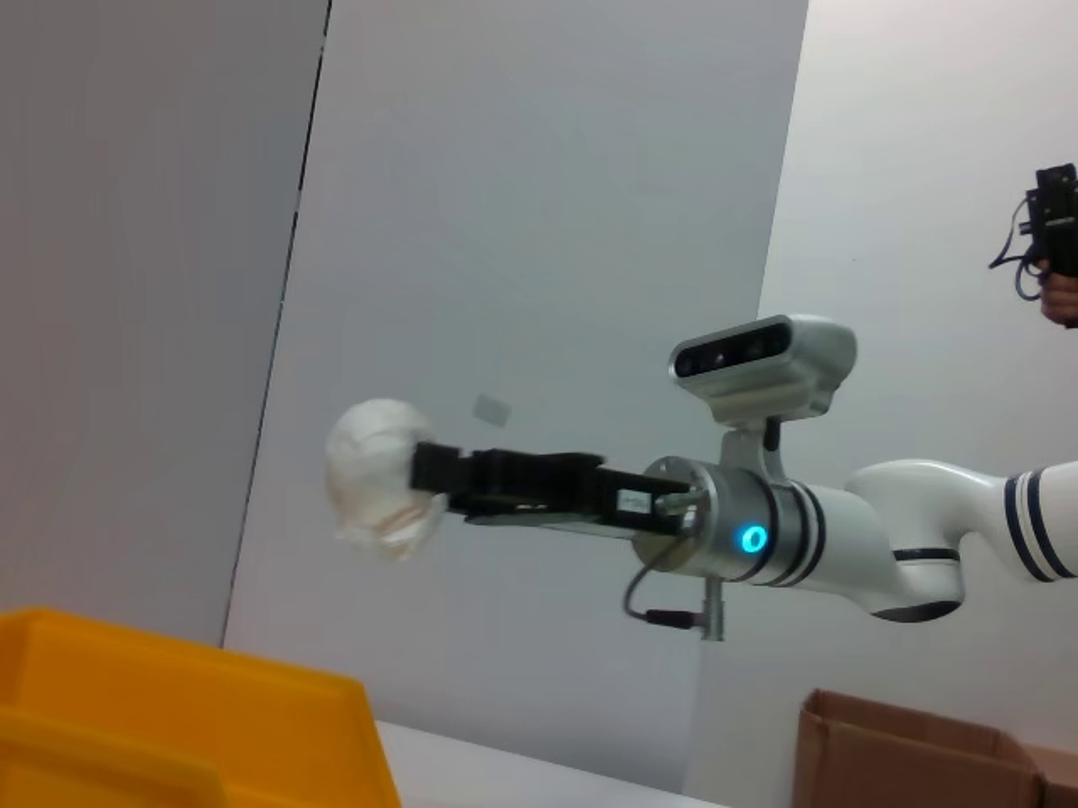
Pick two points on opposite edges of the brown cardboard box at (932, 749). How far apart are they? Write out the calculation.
Physical size ≈ 49.2 cm
Edges: (799, 749), (1021, 749)
Size in pixels = 1021 - 799 = 222 px
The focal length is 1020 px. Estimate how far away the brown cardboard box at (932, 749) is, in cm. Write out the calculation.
Depth = focal length * physical size / size in pixels = 1020 * 49.2 / 222 = 226.1 cm
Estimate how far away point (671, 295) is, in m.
0.831
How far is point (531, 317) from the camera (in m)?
0.849
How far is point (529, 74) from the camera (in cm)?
85.7
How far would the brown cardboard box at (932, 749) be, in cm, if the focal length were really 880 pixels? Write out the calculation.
Depth = focal length * physical size / size in pixels = 880 * 49.2 / 222 = 195.0 cm
